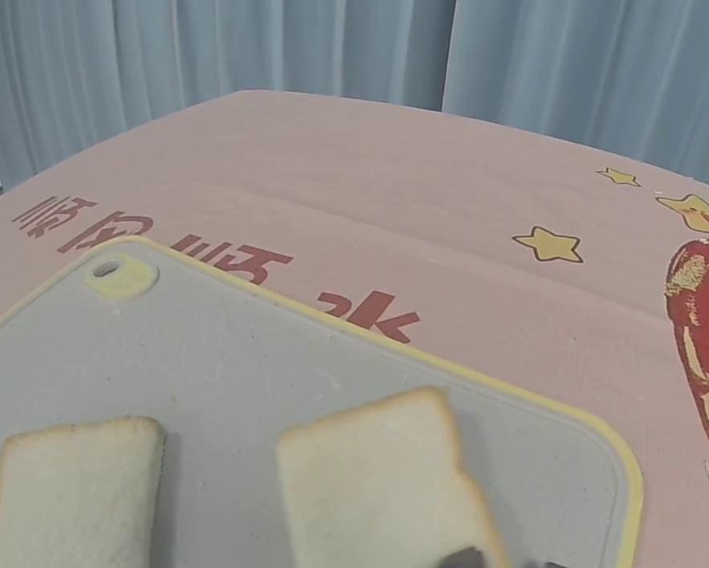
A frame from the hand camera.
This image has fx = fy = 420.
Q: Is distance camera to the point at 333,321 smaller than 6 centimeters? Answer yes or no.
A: No
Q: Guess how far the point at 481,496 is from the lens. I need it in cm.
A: 9 centimeters, roughly.
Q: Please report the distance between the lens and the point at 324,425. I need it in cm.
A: Close to 11 centimeters.
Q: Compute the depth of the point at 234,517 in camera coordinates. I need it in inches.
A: Roughly 4 inches.
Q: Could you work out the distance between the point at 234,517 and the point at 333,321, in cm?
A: ~8 centimeters
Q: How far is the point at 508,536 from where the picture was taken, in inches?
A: Around 3 inches.
